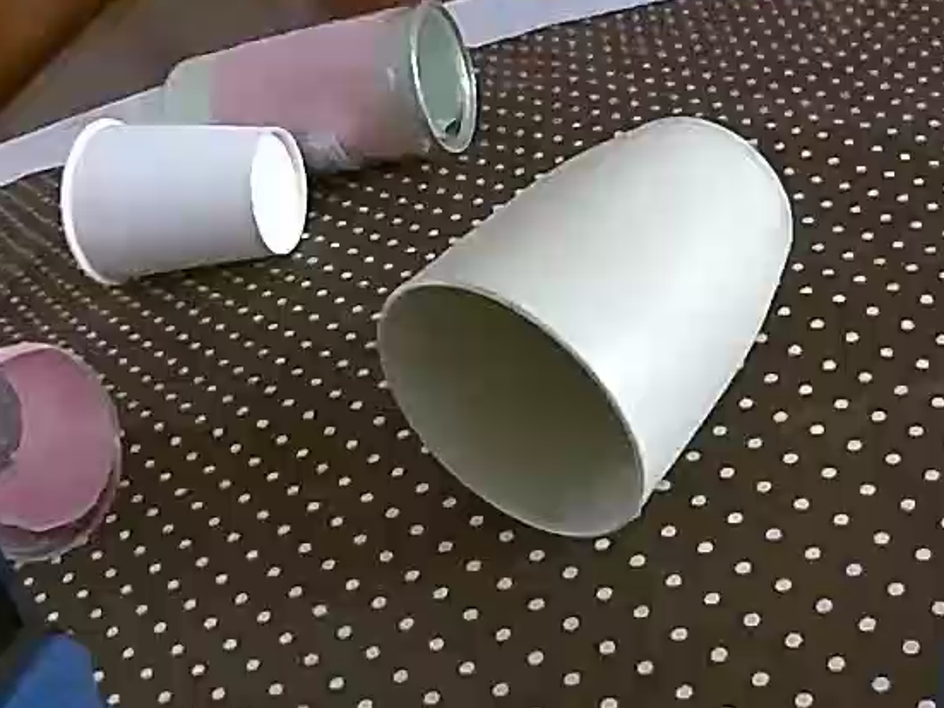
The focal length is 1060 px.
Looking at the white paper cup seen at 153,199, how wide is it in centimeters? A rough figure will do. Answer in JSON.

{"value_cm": 6}

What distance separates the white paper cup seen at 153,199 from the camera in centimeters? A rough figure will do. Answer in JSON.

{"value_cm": 41}

